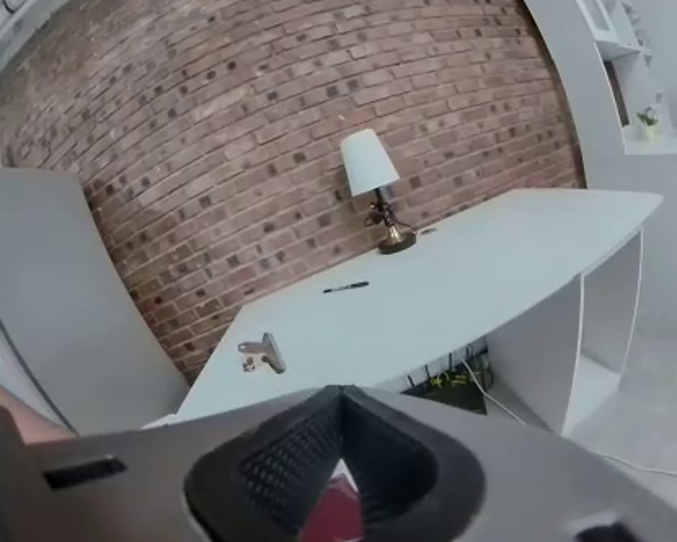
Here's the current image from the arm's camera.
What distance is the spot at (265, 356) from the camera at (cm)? Maybe 44.4 centimeters.
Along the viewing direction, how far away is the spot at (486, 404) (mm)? The camera is 852 millimeters from the spot at (486, 404).
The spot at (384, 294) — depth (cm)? Looks like 53.2 centimeters.
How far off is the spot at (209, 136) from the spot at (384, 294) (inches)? The distance is about 30.6 inches.
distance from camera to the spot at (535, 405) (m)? It's 0.689 meters away.
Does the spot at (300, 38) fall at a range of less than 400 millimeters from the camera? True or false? false
